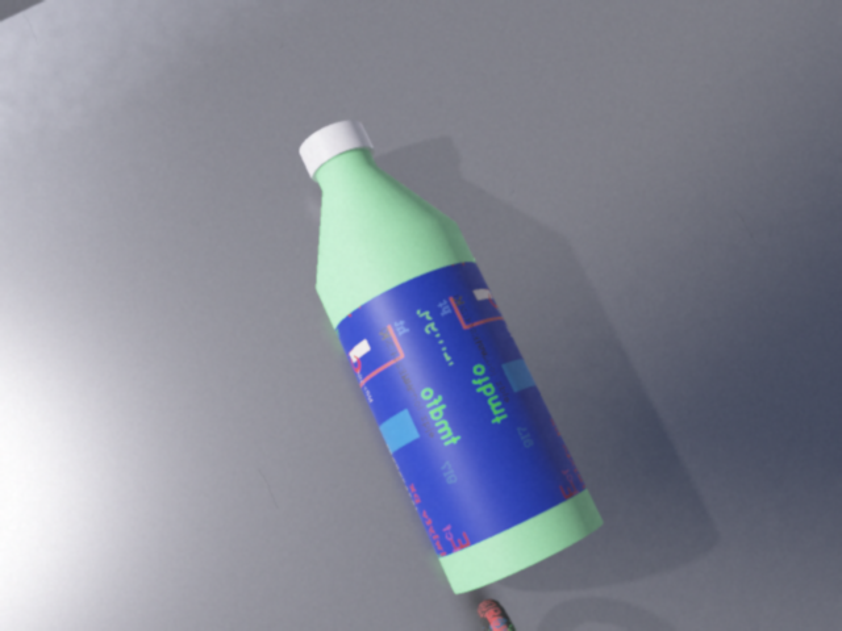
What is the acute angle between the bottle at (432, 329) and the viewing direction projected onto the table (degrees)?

about 30 deg

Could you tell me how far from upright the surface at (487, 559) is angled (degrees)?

about 59 deg

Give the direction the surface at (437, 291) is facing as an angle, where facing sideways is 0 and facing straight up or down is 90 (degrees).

about 74 deg

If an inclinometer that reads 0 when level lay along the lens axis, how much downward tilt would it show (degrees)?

about 78 deg

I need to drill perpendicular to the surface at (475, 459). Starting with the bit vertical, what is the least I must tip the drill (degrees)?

about 10 deg

